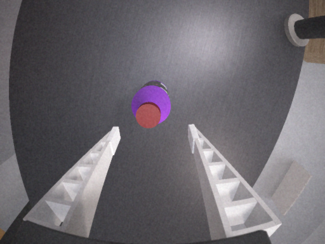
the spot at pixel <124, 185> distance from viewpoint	0.434 m.
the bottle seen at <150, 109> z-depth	0.192 m.
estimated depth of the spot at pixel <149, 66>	0.331 m.
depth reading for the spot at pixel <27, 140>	0.391 m.
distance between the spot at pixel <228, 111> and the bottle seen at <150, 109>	0.241 m.
